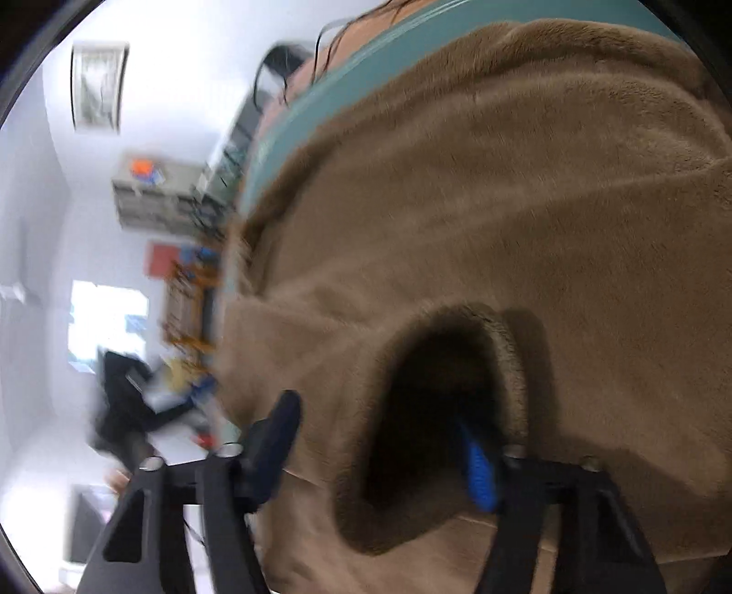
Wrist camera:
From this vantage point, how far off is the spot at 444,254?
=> The spot at 444,254 has a depth from the camera of 123 mm.
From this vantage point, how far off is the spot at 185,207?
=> The spot at 185,207 has a depth from the camera of 2597 mm.
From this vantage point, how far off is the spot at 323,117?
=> The spot at 323,117 has a depth from the camera of 273 mm.
